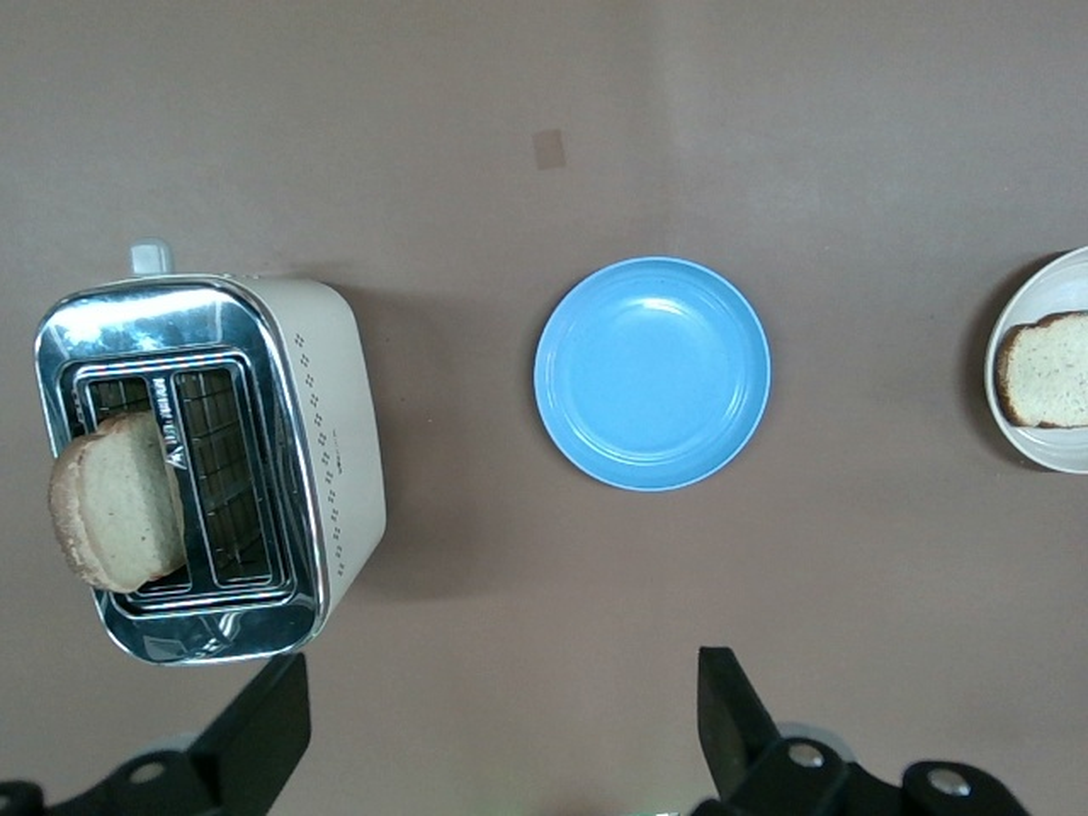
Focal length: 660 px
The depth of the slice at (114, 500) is 38.2 cm.
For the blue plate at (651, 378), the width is 19.9 cm.
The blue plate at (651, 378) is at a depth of 56.7 cm.
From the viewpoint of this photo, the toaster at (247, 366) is 39.0 cm away.
